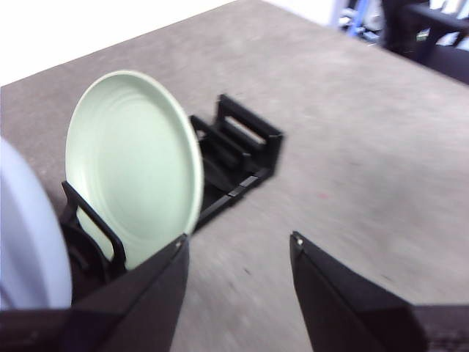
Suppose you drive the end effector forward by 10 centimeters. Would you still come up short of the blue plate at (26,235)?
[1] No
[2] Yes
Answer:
[1]
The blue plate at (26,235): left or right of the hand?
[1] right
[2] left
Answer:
[2]
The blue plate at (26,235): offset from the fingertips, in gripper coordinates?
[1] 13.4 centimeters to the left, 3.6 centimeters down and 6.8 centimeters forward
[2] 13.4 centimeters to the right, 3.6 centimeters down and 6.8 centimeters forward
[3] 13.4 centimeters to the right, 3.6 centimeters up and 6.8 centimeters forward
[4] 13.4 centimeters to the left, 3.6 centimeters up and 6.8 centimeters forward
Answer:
[1]
